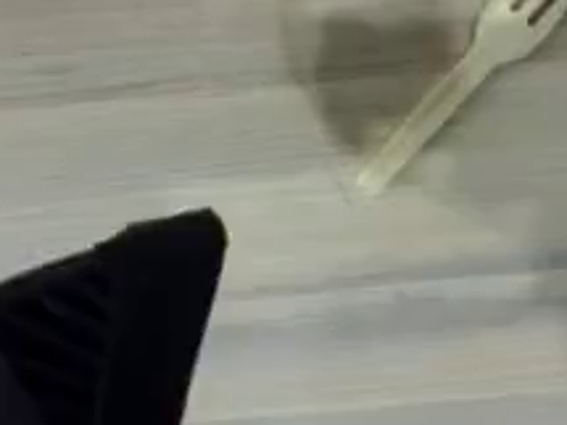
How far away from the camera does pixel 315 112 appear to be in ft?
1.269

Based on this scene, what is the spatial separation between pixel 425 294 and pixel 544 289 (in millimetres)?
50

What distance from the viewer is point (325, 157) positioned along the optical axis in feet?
1.285

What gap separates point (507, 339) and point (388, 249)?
65mm

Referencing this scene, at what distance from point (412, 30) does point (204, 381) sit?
0.177 meters

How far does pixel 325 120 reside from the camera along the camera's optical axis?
0.387m

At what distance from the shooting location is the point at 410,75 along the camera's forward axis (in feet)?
1.235

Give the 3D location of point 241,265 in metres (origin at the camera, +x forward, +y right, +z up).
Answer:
(0.412, -0.016, -0.022)

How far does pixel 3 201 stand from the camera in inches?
16.46

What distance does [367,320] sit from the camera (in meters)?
0.412

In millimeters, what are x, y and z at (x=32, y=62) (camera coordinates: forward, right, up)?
(397, -97, 60)

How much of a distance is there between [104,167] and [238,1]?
0.291 feet

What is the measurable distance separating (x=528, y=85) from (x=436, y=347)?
0.392 ft

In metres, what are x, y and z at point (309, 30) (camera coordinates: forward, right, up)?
(0.377, 0.011, 0.071)

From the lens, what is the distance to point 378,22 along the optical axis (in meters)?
0.372

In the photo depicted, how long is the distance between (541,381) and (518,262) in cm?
5.6

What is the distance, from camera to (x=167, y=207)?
409mm

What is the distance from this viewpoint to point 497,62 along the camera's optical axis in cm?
36.8
